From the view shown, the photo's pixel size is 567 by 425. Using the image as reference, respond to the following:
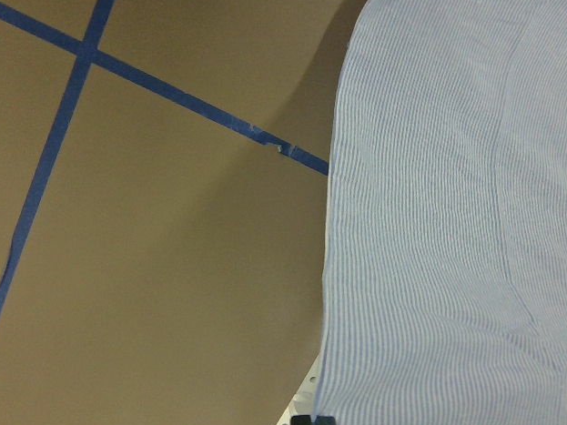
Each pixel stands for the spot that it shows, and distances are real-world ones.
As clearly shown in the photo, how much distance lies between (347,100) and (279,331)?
0.197 m

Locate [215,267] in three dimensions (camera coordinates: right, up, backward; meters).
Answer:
(-0.054, -0.043, -0.335)

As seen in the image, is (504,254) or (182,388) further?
(182,388)

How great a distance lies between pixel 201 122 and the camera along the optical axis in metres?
0.306

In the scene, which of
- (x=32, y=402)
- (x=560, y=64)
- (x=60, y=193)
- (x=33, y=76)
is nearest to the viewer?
(x=33, y=76)

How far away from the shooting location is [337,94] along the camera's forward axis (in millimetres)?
307

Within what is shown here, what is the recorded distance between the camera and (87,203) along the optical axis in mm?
308

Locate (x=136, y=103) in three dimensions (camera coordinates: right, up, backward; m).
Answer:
(-0.103, 0.077, -0.297)

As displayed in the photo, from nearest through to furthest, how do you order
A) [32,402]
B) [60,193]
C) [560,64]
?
[60,193], [560,64], [32,402]

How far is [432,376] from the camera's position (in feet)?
0.794

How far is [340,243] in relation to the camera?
266 mm

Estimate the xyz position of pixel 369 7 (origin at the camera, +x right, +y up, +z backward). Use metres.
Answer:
(0.059, 0.141, -0.291)

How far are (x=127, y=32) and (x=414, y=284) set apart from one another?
9.89 inches

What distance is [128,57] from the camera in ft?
0.943

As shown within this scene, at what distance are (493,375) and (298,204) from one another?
0.575 feet

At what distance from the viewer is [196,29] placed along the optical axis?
0.287 m

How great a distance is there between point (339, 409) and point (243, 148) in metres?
0.190

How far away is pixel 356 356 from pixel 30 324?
10.18 inches

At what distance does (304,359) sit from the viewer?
0.372m

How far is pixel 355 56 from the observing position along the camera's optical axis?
0.301 m

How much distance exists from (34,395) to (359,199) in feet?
1.005

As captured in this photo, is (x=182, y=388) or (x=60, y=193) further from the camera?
(x=182, y=388)

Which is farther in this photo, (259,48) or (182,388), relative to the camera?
(182,388)
